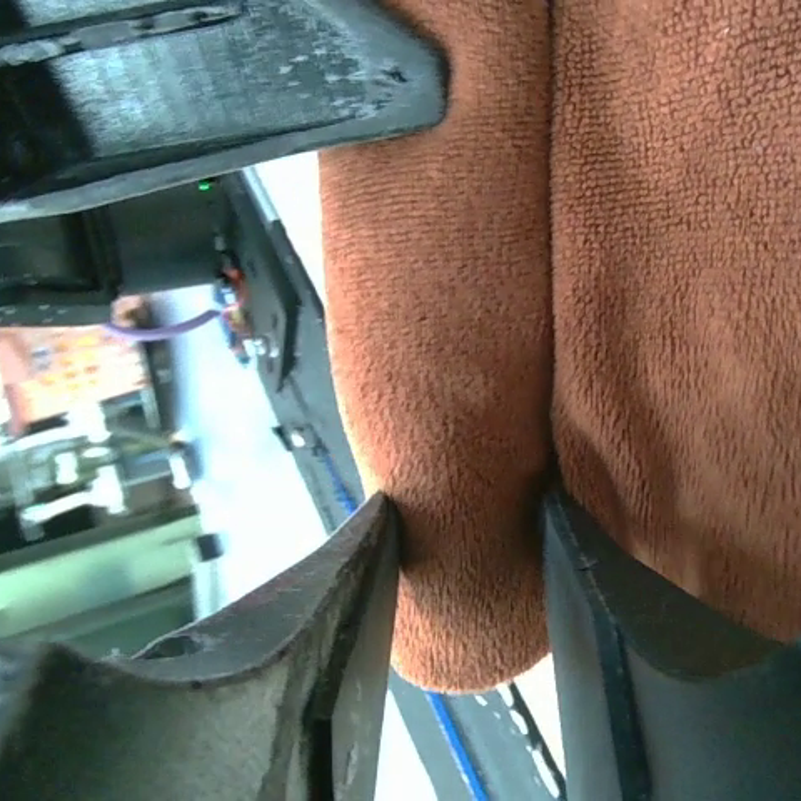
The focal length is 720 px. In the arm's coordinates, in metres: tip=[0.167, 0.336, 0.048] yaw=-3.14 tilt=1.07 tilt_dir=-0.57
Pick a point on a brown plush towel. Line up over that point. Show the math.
Brown plush towel: pixel (768, 266)
Spot straight below the gripper: (476, 504)
Offset right in the image ~ 0.048 m
Offset up in the image ~ 0.055 m
Image right, in the arm's axes = (cos(yaw), sin(yaw)) = (cos(-3.14), sin(-3.14)) = (-1.000, -0.002)
Image up, in the arm's axes = (-sin(yaw), cos(yaw)) = (0.002, -1.000)
Move = offset right * image right + offset up * image up = 0.048 * (-1.000, -0.002) + 0.055 * (0.002, -1.000) = (-0.048, -0.055) m
Target = tip + move = (0.167, 0.336) + (-0.048, -0.055) = (0.119, 0.281) m
Length of the move = sqrt((-0.048)**2 + (-0.055)**2) = 0.073 m
Lined up before the move (within 0.02 m)? 0.073 >= 0.02, so no
